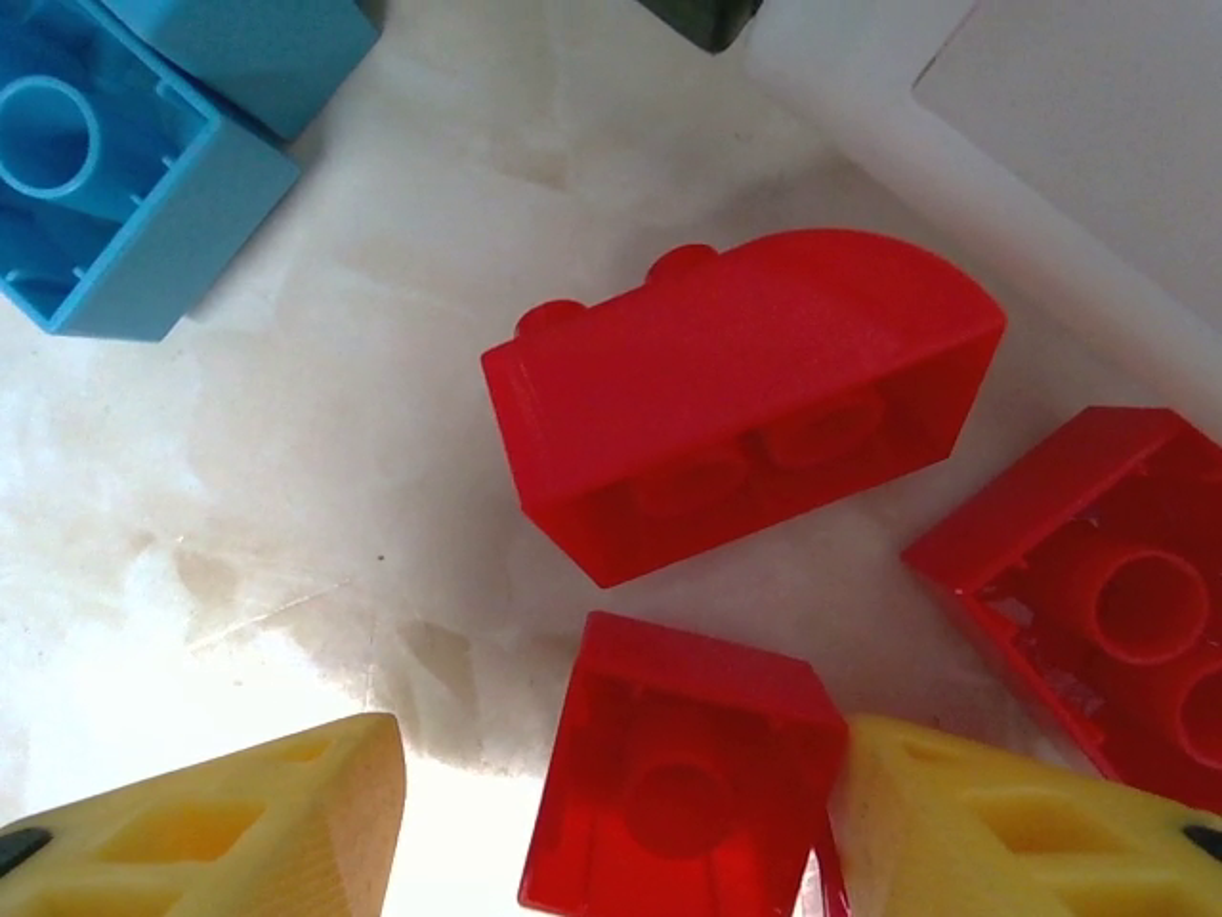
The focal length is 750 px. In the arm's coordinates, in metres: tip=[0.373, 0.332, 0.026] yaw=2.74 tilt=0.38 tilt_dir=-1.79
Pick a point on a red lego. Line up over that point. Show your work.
Red lego: pixel (783, 373)
Where the gripper would land: (616, 750)
Error right in the image ≈ 0.017 m
Error up in the image ≈ 0.045 m
Image right, in the arm's axes = (cos(yaw), sin(yaw)) = (cos(2.74), sin(2.74)) = (-0.920, 0.391)
Image up, in the arm's axes = (-sin(yaw), cos(yaw)) = (-0.391, -0.920)
Move = error right × image right + error up × image up = 0.017 × (-0.920, 0.391) + 0.045 × (-0.391, -0.920) = (-0.033, -0.035) m
New position = tip + move = (0.373, 0.332) + (-0.033, -0.035) = (0.340, 0.297) m
Length of the move = √((-0.033)² + (-0.035)²) = 0.048 m
Lined up already (within 0.02 m)? 0.048 ≥ 0.02, so no
